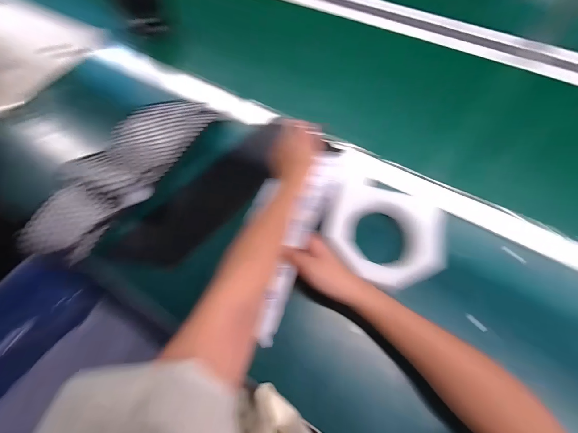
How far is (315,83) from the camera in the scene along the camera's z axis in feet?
2.981

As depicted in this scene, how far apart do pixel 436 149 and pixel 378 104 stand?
247mm

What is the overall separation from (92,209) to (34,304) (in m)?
0.423

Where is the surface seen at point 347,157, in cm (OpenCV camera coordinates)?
(10.0, -10.2, 43.6)

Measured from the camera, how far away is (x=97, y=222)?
0.373 metres

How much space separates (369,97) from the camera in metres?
0.884

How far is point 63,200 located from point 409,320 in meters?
0.505

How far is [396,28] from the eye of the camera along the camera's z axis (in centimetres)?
77.0

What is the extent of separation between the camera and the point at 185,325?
224 mm

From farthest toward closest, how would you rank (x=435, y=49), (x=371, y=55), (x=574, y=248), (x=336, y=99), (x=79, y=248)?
1. (x=336, y=99)
2. (x=371, y=55)
3. (x=435, y=49)
4. (x=574, y=248)
5. (x=79, y=248)

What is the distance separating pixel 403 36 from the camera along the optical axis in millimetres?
767

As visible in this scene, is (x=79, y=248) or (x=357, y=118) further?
(x=357, y=118)

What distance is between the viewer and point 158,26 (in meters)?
0.667

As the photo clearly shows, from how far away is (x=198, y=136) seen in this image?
458 mm

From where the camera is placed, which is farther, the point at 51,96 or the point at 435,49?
the point at 435,49

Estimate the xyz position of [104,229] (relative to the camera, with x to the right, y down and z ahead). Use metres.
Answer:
(-0.277, 0.019, 0.382)

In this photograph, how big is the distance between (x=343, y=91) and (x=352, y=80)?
1.71 inches

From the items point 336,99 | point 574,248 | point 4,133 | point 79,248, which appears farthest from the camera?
point 336,99

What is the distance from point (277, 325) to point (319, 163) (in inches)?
10.08

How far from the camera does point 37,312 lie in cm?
60.1

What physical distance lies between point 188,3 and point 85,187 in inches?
24.04

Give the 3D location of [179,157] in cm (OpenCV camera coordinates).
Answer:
(-19.0, -10.2, 44.2)

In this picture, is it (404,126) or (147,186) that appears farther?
(404,126)
